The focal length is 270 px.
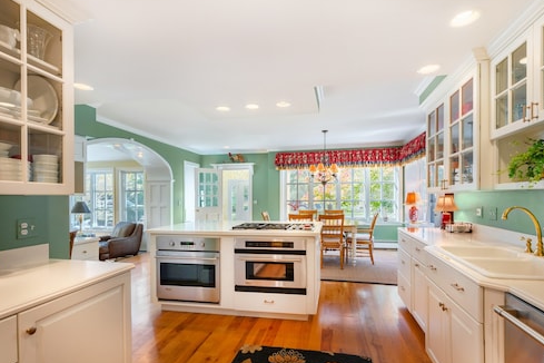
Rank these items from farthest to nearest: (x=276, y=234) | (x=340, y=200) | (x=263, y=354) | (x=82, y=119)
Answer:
(x=340, y=200) → (x=82, y=119) → (x=276, y=234) → (x=263, y=354)

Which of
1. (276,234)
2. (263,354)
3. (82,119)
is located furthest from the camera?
(82,119)

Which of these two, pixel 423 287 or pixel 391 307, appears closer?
pixel 423 287

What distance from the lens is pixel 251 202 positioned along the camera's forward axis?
7.39 metres

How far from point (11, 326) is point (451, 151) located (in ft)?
10.6

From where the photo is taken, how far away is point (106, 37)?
193 centimetres

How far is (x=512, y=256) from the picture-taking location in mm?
1774

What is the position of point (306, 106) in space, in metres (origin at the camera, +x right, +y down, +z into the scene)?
(0.41, -0.86, 3.23)

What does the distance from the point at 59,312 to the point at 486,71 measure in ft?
10.1

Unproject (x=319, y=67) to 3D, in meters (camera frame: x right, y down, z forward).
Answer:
(0.40, -0.93, 2.32)

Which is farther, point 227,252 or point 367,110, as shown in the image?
point 367,110

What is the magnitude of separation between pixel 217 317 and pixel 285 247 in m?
1.07

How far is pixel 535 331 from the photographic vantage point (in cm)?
95

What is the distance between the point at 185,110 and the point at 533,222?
4172mm

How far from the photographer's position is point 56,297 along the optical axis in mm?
1110

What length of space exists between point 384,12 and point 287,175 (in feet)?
18.7

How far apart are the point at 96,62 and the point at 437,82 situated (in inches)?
131

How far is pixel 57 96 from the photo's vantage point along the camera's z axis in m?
1.58

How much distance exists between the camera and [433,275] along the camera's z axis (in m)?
1.92

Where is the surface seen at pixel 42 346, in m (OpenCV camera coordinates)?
(-0.92, 0.67, 1.04)

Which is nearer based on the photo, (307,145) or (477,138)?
(477,138)

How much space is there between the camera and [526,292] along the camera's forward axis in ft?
3.53

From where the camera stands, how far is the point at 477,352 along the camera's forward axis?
1.26 metres
